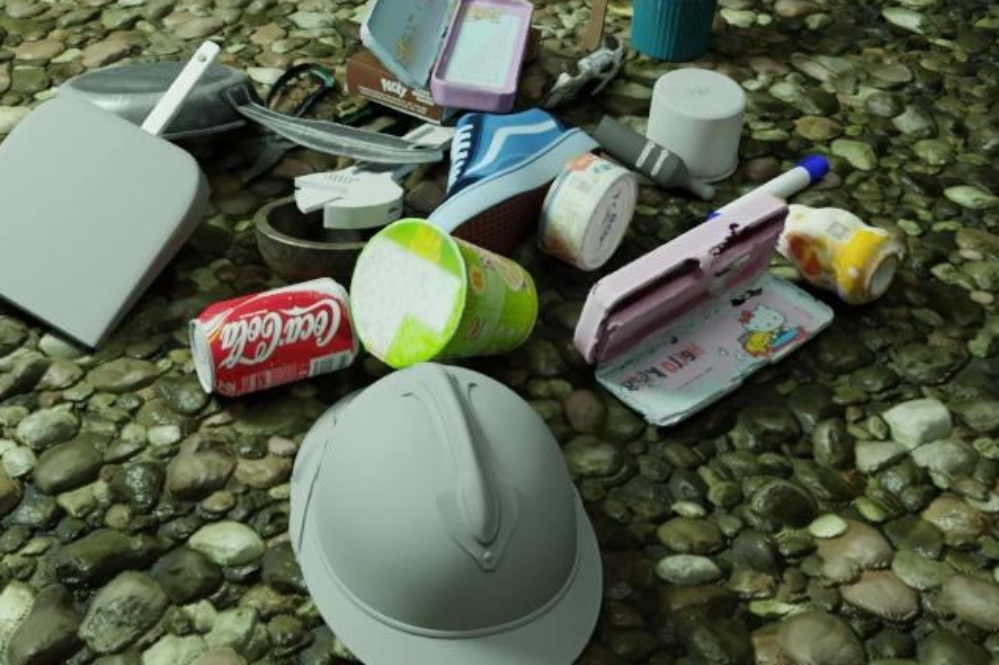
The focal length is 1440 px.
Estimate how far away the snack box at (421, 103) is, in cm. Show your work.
Opposite edges: (343, 83), (538, 42)
True size across the line of sight ≈ 18.5 cm
Size in the image = sqrt((538 - 343)^2 + (83 - 42)^2) = 199 px
Depth = focal length * true size / size in the image = 1440 * 18.5 / 199 = 133.9 cm
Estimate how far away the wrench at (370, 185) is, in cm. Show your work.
Opposite edges: (293, 197), (454, 131)
True size across the line of sight ≈ 14.0 cm
Size in the image = sqrt((454 - 293)^2 + (197 - 131)^2) = 174 px
Depth = focal length * true size / size in the image = 1440 * 14.0 / 174 = 115.9 cm
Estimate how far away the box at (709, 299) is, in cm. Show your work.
Opposite edges: (573, 337), (788, 215)
True size across the line of sight ≈ 17.7 cm
Size in the image = sqrt((788 - 573)^2 + (337 - 215)^2) = 247 px
Depth = focal length * true size / size in the image = 1440 * 17.7 / 247 = 103.2 cm
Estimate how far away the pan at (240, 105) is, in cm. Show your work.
Opposite edges: (78, 95), (444, 142)
True size across the line of sight ≈ 30.2 cm
Size in the image = sqrt((444 - 78)^2 + (142 - 95)^2) = 369 px
Depth = focal length * true size / size in the image = 1440 * 30.2 / 369 = 117.9 cm
